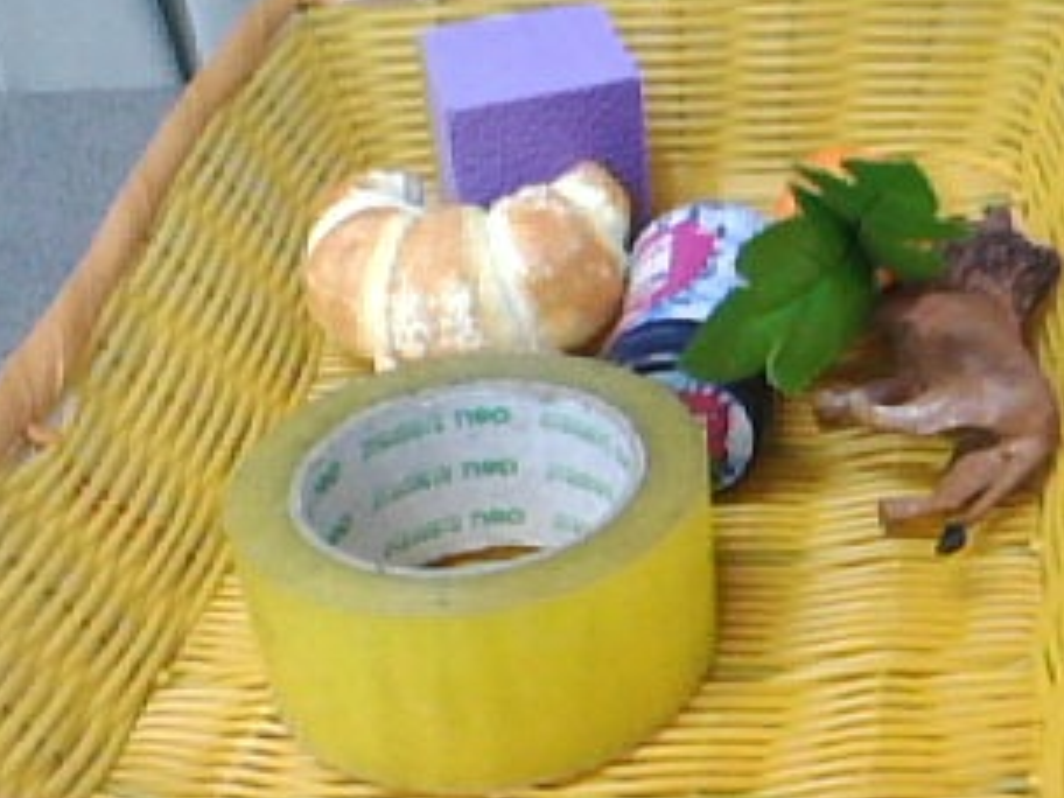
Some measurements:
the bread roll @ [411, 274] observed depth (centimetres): 48.1
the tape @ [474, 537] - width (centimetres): 10.2
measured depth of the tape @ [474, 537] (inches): 17.8
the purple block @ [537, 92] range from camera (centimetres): 50.4
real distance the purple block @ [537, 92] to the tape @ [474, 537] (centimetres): 14.3
